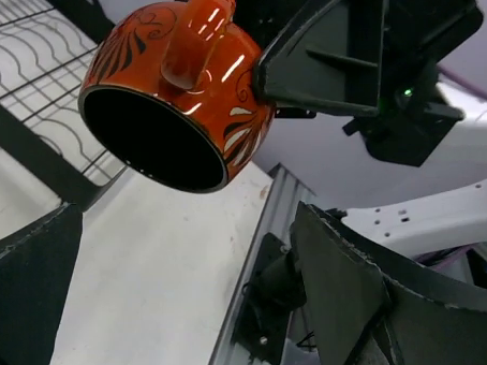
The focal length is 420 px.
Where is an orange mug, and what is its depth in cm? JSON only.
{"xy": [168, 101], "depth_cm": 14.2}
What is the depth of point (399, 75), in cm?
30.2
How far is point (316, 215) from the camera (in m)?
0.13
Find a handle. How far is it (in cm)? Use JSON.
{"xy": [206, 15], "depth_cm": 12.6}
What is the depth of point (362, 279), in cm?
9.1
